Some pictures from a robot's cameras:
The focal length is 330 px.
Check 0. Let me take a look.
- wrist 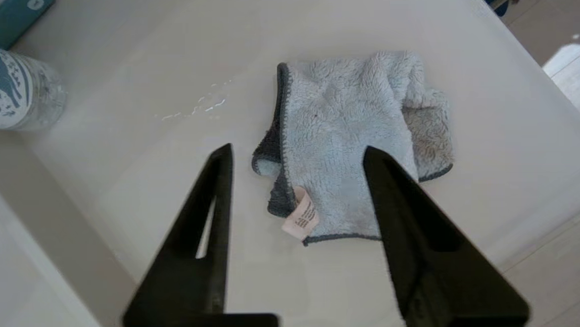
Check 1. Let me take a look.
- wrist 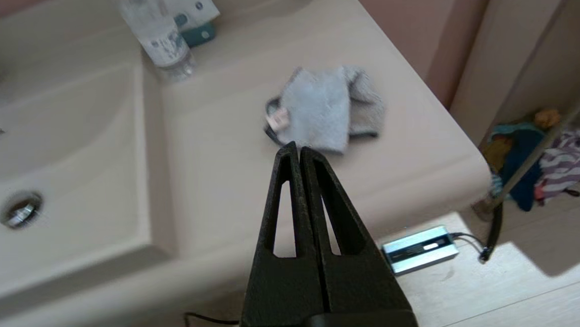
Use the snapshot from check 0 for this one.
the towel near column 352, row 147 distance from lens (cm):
21.8
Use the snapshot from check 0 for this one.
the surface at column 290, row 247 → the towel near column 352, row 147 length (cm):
11.2
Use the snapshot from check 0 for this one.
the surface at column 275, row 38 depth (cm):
27.4
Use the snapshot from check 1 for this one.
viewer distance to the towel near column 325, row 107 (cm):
40.0
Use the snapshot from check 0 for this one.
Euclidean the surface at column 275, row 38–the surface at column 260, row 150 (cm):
9.6
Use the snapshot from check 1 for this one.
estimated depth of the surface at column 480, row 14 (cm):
81.7
